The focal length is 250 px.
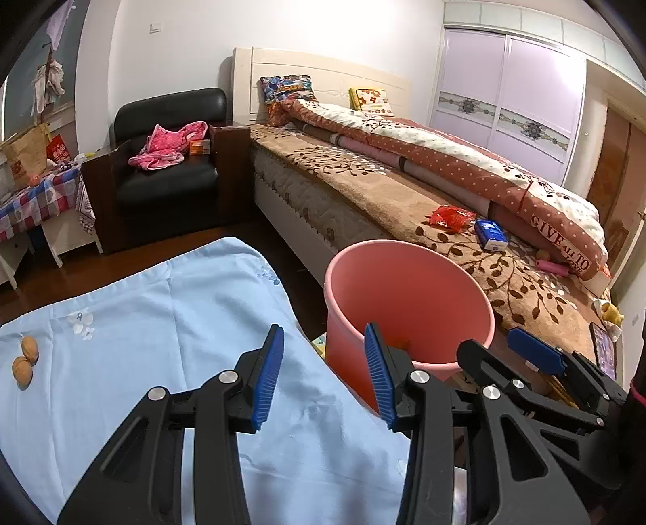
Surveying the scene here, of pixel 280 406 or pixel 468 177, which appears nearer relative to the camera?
pixel 280 406

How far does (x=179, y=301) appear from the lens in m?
0.265

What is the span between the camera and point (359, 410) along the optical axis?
19.2cm

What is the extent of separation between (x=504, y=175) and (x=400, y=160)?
0.365m

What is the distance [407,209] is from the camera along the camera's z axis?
20.56 inches

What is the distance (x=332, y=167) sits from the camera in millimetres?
732

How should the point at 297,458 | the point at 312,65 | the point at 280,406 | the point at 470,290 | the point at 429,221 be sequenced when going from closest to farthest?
1. the point at 297,458
2. the point at 280,406
3. the point at 470,290
4. the point at 429,221
5. the point at 312,65

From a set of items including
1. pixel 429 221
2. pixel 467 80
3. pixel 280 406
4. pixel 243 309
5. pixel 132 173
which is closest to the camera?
pixel 280 406

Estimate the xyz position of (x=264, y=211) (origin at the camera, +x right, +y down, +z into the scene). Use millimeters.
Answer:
(-303, -282, 1223)

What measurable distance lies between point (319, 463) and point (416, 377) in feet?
0.487

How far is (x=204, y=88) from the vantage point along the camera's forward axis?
4.118 feet

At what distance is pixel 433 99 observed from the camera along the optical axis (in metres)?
2.293

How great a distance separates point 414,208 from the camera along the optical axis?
1.733 feet

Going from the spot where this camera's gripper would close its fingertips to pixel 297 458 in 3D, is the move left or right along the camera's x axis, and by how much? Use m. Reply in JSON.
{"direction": "left", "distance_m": 0.021}

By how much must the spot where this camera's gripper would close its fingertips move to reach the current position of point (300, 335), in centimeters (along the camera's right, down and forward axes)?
(-2.5, 3.8, 12.5)

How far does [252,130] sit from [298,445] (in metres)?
1.520

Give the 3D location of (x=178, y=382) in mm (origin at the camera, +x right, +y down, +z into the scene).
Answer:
(-143, 114, 194)

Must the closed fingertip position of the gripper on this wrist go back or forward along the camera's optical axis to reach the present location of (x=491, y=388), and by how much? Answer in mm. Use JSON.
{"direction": "back", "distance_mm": 66}

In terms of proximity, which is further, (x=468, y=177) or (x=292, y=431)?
(x=468, y=177)

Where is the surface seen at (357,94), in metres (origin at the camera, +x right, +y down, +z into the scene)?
(0.283, -1.434, 1.707)

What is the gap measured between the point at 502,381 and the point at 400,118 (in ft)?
8.271

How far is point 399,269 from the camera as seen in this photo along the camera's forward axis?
0.377 metres

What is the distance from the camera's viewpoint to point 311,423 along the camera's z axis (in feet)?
0.599

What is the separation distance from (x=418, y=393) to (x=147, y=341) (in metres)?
0.276

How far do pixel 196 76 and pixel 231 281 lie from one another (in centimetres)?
180.7

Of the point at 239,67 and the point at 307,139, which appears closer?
the point at 307,139

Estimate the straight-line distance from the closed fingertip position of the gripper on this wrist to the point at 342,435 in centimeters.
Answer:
11.3
